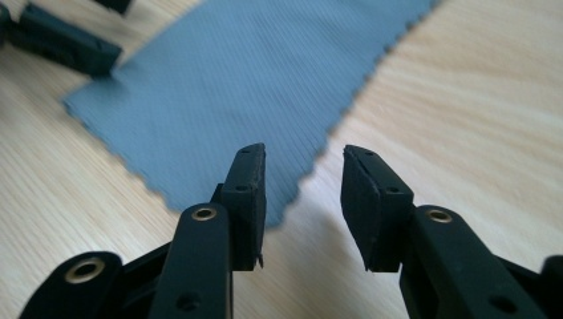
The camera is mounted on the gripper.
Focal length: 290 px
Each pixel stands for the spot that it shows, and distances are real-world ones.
The spot at pixel 189,28 and the spot at pixel 56,81 are 82 mm apart.
The spot at pixel 45,29 and the spot at pixel 33,59 are 68 mm apart.
The spot at pixel 41,152 and the spot at pixel 156,255 are 118 mm apart.
The nearer to the camera, of the spot at pixel 56,81 and the spot at pixel 45,29, is the spot at pixel 45,29.
In the depth comparison of the spot at pixel 41,152 and the spot at pixel 33,59, the closer one is the spot at pixel 41,152.
